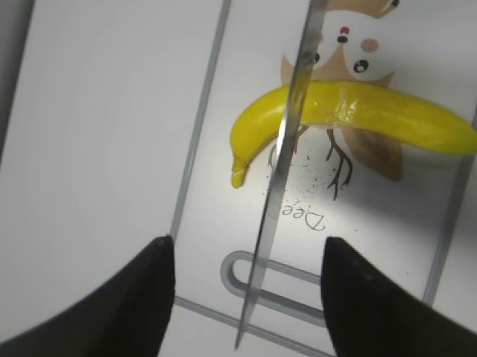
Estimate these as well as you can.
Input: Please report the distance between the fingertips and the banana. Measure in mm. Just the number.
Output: 188
